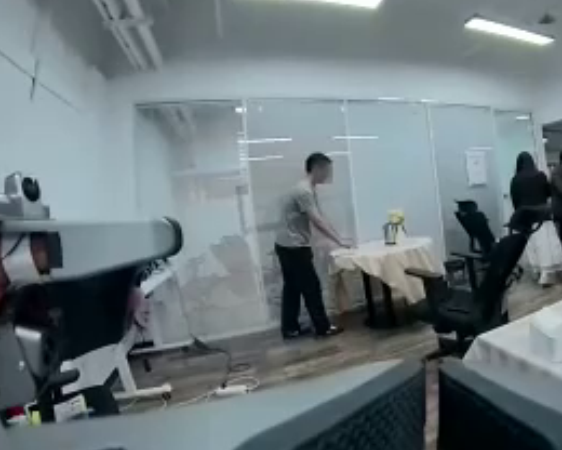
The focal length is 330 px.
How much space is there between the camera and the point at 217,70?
11.334ft

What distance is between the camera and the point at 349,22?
353.2cm

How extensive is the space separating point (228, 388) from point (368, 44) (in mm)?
3773

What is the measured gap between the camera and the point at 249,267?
356.9cm

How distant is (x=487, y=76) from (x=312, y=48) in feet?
8.333

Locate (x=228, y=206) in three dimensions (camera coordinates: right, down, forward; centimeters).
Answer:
(-53.6, -18.1, 354.6)

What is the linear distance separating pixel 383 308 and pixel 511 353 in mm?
2698

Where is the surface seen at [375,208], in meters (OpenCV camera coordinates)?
(1.040, -0.182, 3.659)

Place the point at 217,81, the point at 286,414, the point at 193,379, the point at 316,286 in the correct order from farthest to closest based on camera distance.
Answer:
the point at 217,81, the point at 316,286, the point at 193,379, the point at 286,414

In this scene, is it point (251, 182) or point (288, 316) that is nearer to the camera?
point (288, 316)

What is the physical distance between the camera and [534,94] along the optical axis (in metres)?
3.791

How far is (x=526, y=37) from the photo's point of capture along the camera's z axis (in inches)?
98.19

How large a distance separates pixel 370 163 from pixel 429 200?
2.893ft

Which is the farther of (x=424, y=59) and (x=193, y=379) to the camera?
(x=424, y=59)

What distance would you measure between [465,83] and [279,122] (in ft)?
8.457

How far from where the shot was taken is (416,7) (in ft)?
10.951

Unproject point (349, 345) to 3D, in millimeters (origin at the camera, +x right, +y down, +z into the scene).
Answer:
(522, 1031, 2739)

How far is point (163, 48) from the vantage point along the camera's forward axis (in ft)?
11.077

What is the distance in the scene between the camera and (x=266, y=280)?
358.2 cm

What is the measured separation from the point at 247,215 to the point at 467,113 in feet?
10.178

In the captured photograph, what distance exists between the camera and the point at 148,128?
346.6 centimetres

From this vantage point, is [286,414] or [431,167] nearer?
[286,414]

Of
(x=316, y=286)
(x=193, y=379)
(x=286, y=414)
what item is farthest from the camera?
(x=316, y=286)
